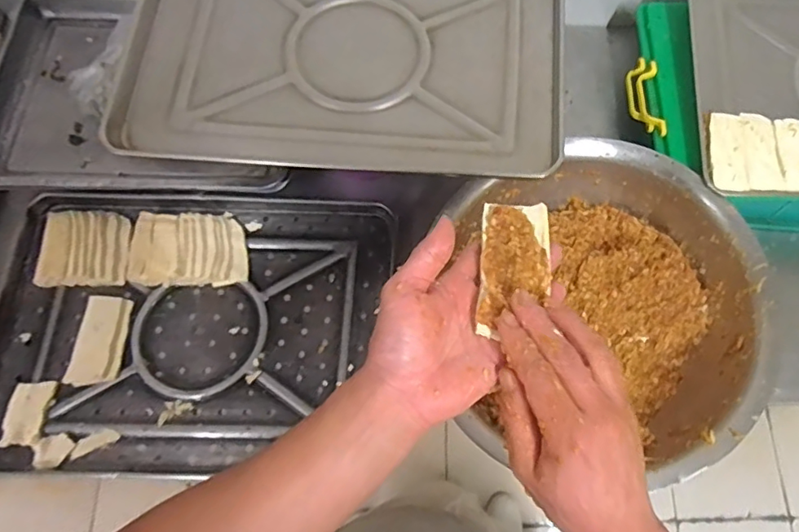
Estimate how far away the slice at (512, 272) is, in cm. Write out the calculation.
Edge pixels: (501, 205), (491, 338)
Real size ≈ 10.6 cm
Size in pixels = √((501 − 491)² + (338 − 205)²) = 133 px
Focal length ≈ 550 px
Depth = focal length × real size ÷ size in pixels = 550 × 10.6 ÷ 133 = 43.8 cm
